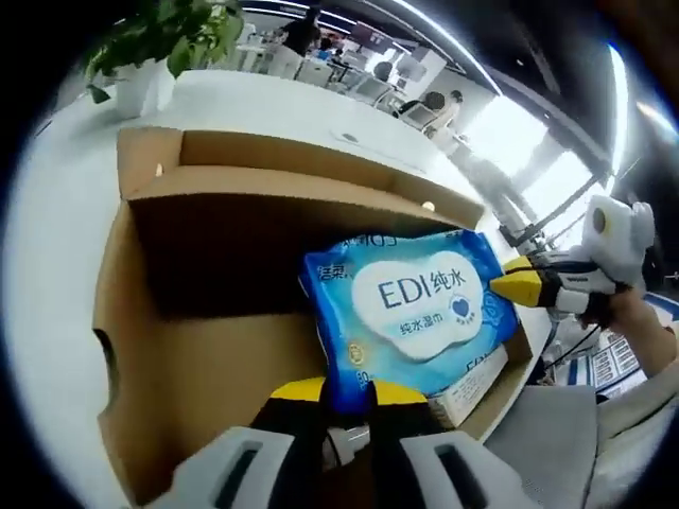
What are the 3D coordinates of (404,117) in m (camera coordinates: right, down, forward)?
(0.696, -2.036, 2.255)

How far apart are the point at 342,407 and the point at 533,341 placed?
1.753 feet

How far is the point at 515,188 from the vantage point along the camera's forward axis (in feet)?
10.43

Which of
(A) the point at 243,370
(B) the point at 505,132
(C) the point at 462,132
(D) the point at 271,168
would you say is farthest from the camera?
(C) the point at 462,132

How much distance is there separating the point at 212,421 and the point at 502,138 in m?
5.21

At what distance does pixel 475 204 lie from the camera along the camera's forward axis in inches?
8.78

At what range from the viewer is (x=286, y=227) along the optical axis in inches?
4.88

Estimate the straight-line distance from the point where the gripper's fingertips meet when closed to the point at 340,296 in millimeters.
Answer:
40

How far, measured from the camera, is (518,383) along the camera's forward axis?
0.416 ft

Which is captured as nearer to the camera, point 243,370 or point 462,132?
point 243,370

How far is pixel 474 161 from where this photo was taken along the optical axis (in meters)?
3.29

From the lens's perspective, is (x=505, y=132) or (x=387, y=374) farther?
(x=505, y=132)

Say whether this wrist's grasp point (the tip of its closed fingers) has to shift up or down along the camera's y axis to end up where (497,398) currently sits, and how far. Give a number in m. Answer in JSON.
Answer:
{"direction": "down", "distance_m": 0.041}

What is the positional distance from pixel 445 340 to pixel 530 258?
0.428ft

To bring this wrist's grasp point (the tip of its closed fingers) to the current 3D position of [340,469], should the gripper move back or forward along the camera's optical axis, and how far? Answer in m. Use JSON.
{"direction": "back", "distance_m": 0.029}

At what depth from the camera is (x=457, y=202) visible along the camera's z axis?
24.0cm

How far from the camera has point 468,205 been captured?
0.23 meters

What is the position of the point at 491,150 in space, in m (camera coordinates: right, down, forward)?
(2.874, -2.575, 3.318)

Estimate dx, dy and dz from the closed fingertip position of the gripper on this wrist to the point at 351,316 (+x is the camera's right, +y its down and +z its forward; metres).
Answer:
(0.004, -0.027, 0.006)

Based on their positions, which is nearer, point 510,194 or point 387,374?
point 387,374

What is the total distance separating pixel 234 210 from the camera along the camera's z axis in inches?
3.91

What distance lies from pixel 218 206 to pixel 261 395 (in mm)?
119

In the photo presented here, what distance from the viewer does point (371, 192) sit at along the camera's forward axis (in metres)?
0.26

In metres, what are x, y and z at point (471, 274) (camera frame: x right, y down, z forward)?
(0.102, -0.002, 0.168)

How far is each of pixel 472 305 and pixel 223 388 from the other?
0.19m

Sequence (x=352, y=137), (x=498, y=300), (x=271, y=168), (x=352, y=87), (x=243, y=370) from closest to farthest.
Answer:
(x=243, y=370) < (x=498, y=300) < (x=271, y=168) < (x=352, y=137) < (x=352, y=87)

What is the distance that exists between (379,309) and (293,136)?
0.35 metres
